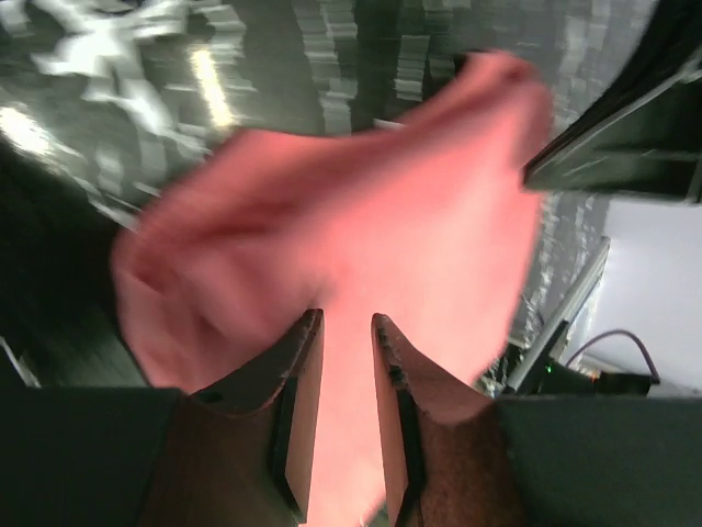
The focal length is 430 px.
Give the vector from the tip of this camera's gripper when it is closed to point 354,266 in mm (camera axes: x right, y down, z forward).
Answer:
(3, -20, 32)

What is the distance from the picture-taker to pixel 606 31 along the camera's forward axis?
383 mm

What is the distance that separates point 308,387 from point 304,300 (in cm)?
5.3

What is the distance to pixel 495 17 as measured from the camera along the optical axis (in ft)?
0.771

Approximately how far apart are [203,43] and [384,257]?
0.112 meters

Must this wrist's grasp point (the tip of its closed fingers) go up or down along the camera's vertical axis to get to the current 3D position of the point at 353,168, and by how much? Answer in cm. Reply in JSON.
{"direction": "up", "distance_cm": 5.9}

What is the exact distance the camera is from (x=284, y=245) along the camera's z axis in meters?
0.147

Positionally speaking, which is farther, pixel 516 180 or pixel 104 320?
pixel 516 180

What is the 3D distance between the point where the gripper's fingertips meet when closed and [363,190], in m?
0.058

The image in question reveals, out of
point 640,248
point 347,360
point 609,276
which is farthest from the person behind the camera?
point 609,276

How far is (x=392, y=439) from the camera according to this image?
0.090 metres

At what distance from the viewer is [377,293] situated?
0.204 meters

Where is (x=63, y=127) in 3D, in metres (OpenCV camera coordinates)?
(-0.070, -0.034, 0.103)

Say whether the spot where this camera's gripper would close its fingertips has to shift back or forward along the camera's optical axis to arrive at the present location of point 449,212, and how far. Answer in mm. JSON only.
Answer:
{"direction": "forward", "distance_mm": 72}

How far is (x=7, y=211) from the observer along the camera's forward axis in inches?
3.92

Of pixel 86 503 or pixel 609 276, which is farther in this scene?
pixel 609 276

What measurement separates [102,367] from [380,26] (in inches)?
6.30

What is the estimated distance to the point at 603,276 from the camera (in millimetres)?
796

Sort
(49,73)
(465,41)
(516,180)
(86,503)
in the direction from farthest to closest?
(516,180), (465,41), (49,73), (86,503)

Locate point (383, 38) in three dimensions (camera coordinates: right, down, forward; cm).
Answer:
(1.3, -9.4, 17.5)

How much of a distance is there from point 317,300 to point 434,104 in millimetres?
116

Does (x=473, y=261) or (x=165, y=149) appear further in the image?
(x=473, y=261)

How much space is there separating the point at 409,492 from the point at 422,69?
18.7 cm

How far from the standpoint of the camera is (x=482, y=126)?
0.213m

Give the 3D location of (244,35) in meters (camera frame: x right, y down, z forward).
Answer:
(-0.033, -0.071, 0.130)

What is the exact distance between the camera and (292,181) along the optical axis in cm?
15.7

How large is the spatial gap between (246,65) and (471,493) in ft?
0.434
